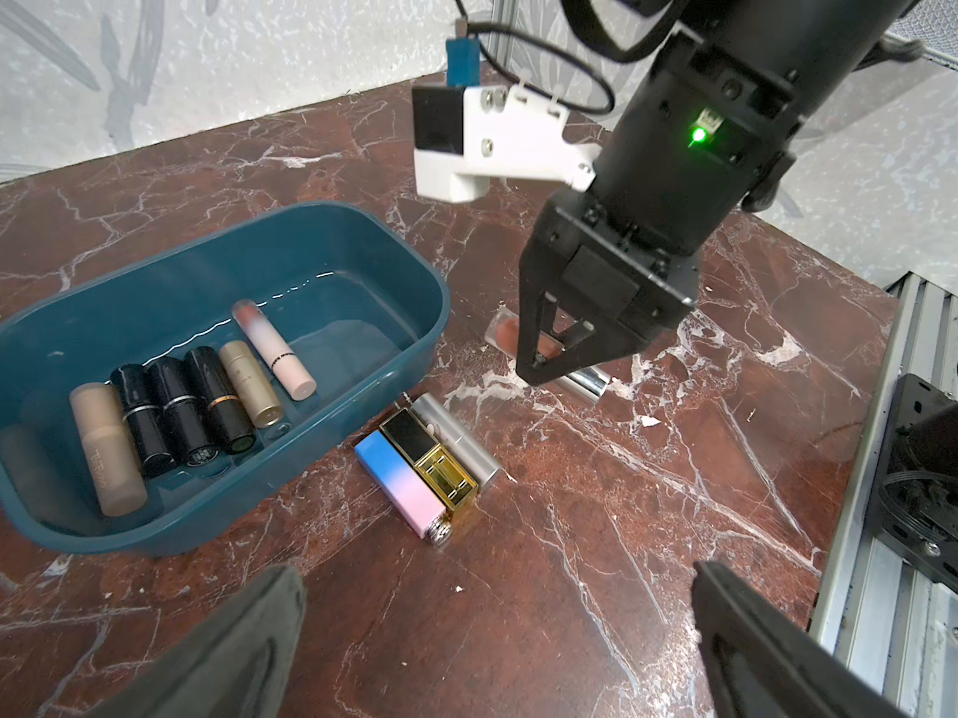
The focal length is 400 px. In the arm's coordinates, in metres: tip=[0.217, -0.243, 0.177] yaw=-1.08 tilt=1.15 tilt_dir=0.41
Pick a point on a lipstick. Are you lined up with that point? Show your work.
Lipstick: pixel (278, 355)
Going straight down, the gripper lands at: (442, 653)
Gap right in the image ≈ -0.132 m
Gap up in the image ≈ 0.164 m
Image right, in the arm's axes = (cos(yaw), sin(yaw)) = (cos(-1.08), sin(-1.08)) = (0.471, -0.882)
Image up, in the arm's axes = (-sin(yaw), cos(yaw)) = (0.882, 0.471)
Move = gap right × image right + gap up × image up = -0.132 × (0.471, -0.882) + 0.164 × (0.882, 0.471) = (0.082, 0.194) m
Goal = tip + move = (0.217, -0.243) + (0.082, 0.194) = (0.299, -0.049) m
Distance to move = √(0.082² + 0.194²) = 0.211 m
Lined up (within 0.02 m)? 0.211 ≥ 0.02, so no
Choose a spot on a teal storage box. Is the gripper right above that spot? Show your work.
Teal storage box: pixel (354, 295)
Going straight down, the gripper lands at: (442, 653)
Gap right in the image ≈ -0.097 m
Gap up in the image ≈ 0.243 m
Image right, in the arm's axes = (cos(yaw), sin(yaw)) = (cos(-1.08), sin(-1.08)) = (0.471, -0.882)
Image up, in the arm's axes = (-sin(yaw), cos(yaw)) = (0.882, 0.471)
Move = gap right × image right + gap up × image up = -0.097 × (0.471, -0.882) + 0.243 × (0.882, 0.471) = (0.169, 0.200) m
Goal = tip + move = (0.217, -0.243) + (0.169, 0.200) = (0.386, -0.043) m
Distance to move = √(0.169² + 0.200²) = 0.262 m
Lined up (within 0.02 m)? 0.262 ≥ 0.02, so no
